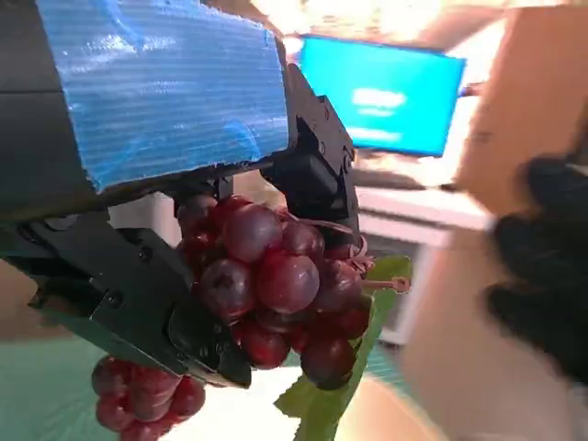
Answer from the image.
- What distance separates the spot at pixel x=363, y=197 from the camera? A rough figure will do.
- 116 cm
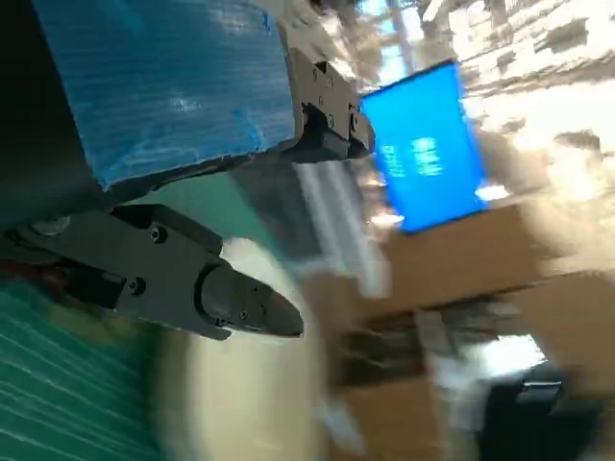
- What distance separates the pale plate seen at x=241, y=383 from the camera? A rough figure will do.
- 40 cm
